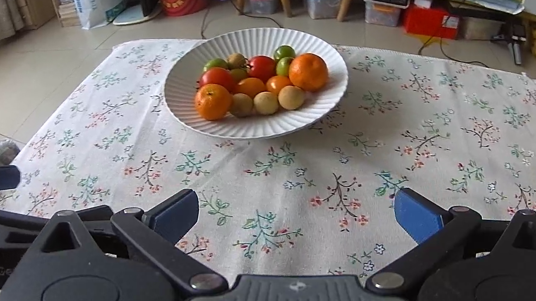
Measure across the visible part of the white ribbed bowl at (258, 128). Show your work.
Physical size: about 20.3 cm
Edge pixels: (163, 88), (348, 79)
Size in pixels = sqrt((348 - 163)^2 + (88 - 79)^2) = 185 px
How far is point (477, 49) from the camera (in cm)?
109.5
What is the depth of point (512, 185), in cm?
25.9
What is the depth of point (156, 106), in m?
0.356
